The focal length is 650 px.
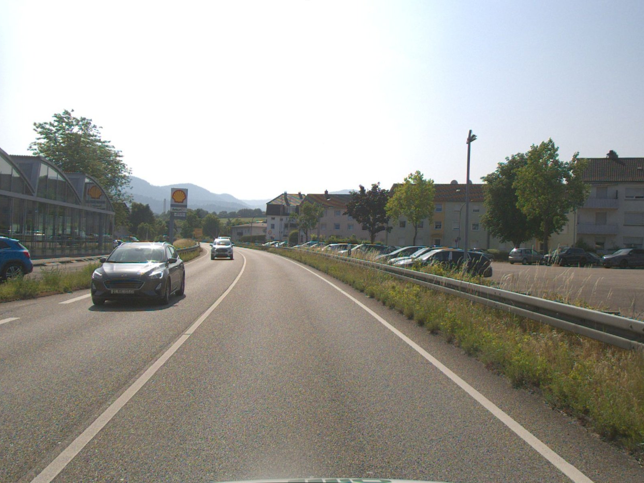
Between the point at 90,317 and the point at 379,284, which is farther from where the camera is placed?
the point at 379,284

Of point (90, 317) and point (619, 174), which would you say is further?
point (619, 174)

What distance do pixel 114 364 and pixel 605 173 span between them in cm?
7746

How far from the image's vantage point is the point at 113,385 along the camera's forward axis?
710cm

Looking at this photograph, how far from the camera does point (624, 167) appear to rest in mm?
76798

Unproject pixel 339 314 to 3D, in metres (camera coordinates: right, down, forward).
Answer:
(0.37, 1.51, 14.07)

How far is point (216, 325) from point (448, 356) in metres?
4.81

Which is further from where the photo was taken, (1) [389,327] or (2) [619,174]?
(2) [619,174]

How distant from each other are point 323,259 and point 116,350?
28525 millimetres

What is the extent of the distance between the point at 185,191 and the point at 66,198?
25069mm

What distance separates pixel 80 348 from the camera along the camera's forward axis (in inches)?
376

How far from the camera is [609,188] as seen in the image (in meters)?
74.7

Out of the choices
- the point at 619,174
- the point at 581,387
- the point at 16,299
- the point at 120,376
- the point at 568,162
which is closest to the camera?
the point at 581,387

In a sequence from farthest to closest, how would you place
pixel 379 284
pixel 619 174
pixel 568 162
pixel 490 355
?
pixel 619 174 → pixel 568 162 → pixel 379 284 → pixel 490 355

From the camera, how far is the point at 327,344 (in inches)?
391

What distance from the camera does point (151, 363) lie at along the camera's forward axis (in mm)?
8322

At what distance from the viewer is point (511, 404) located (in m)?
6.33

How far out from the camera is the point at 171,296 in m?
16.4

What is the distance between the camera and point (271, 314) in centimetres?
1391

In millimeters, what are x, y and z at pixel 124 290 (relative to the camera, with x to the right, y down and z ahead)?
(-4892, 1146, 16010)

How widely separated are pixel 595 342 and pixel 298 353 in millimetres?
3791

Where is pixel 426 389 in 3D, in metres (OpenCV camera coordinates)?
(1.12, 1.51, 7.00)

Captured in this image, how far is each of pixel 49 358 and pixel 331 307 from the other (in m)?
7.95
